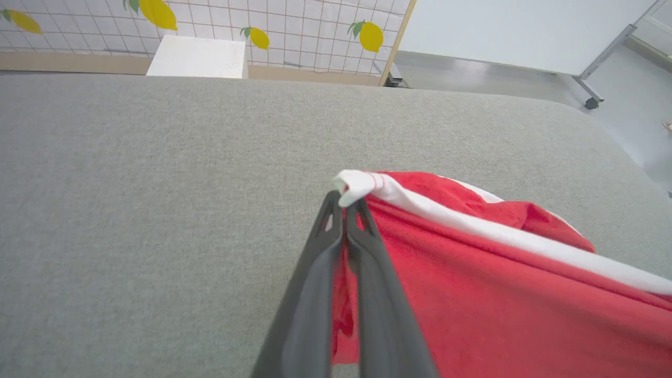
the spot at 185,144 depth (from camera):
25 cm
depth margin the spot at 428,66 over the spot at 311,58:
30 cm
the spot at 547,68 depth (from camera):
113 cm
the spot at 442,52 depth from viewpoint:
100 cm
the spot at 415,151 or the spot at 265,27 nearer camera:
The spot at 415,151
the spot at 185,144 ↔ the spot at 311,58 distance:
61 cm
